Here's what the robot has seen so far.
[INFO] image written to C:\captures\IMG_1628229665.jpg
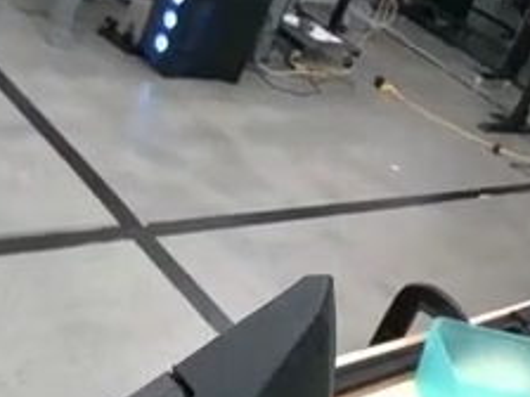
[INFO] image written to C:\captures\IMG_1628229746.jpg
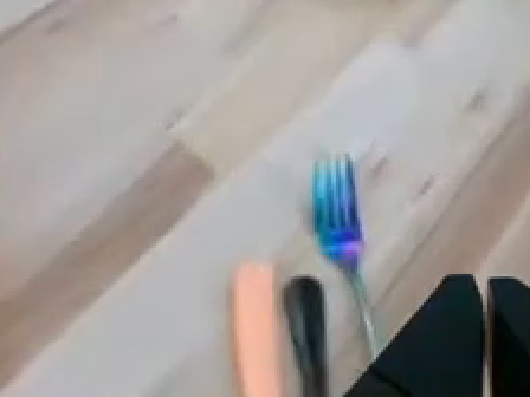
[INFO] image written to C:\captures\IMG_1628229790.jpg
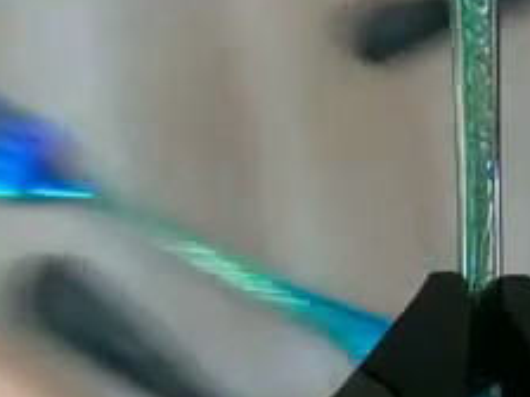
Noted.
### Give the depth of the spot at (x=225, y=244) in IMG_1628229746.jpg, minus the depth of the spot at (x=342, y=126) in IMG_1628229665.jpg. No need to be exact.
-3.4 m.

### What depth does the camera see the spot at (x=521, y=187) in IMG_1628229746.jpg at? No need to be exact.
0.4 m.

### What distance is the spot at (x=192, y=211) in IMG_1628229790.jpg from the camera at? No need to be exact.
0.2 m.

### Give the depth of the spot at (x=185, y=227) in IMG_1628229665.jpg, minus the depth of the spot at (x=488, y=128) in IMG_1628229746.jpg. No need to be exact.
2.0 m.

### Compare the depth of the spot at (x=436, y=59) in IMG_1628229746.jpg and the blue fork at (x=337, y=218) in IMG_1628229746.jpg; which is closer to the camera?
The blue fork at (x=337, y=218) in IMG_1628229746.jpg.

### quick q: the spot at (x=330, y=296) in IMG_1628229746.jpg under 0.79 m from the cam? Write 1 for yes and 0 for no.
1

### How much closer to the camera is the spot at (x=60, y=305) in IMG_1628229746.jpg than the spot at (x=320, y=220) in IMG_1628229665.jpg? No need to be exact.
2.5 m.

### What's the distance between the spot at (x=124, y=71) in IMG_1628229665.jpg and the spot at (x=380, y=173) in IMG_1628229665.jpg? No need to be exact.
1.2 m.

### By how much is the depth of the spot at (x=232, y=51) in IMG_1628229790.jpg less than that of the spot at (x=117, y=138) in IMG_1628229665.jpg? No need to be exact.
2.6 m.

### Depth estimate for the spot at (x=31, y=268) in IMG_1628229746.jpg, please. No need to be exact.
0.4 m.

